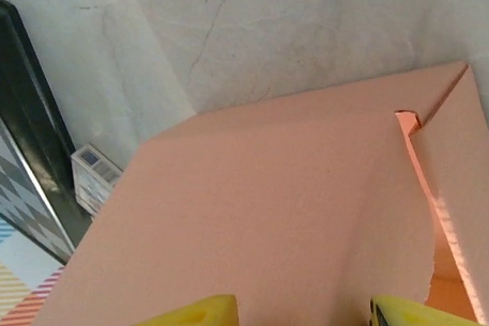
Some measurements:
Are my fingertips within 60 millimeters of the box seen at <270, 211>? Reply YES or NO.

YES.

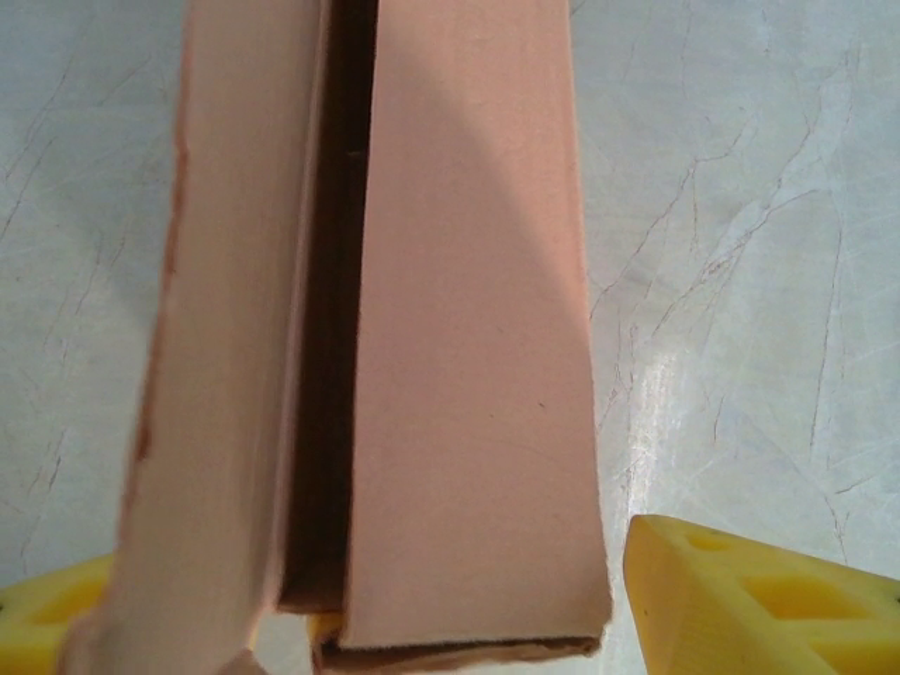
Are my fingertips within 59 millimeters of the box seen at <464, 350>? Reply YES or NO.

YES.

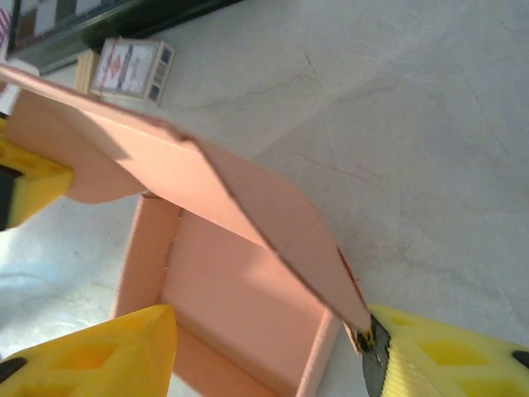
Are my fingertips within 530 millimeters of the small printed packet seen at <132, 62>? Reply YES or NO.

YES.

